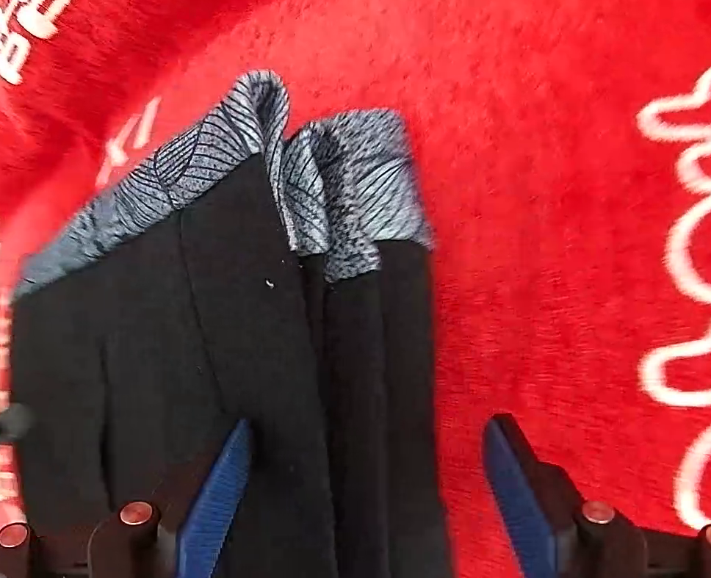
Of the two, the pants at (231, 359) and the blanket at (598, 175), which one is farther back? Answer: My answer is the blanket.
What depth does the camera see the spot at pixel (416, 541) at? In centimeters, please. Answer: The camera is 11.3 centimeters from the spot at pixel (416, 541).
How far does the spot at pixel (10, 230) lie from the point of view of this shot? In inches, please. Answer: About 18.9 inches.
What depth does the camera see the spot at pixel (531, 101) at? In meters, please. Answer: I'd say 0.167 meters.
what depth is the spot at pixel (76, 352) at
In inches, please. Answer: It's roughly 7.1 inches from the lens.
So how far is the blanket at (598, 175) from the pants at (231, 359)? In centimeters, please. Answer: About 14.3 centimeters.
